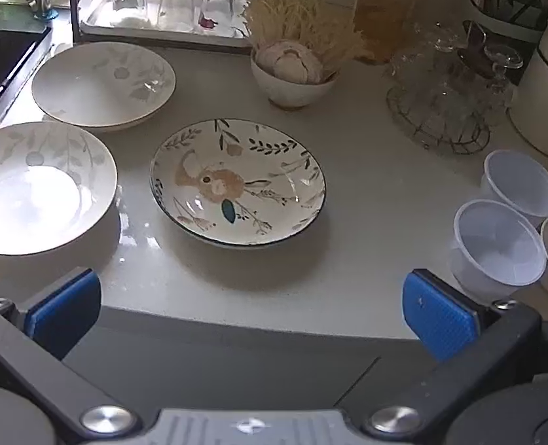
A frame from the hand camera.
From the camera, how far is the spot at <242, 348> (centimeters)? 45.9 cm.
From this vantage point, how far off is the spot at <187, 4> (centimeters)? 69.7 cm.
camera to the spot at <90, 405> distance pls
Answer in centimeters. 6.5 cm.
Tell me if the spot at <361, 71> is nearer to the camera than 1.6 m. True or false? True.
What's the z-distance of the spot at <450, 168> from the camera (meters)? 0.629 m.
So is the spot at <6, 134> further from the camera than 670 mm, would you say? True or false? False.
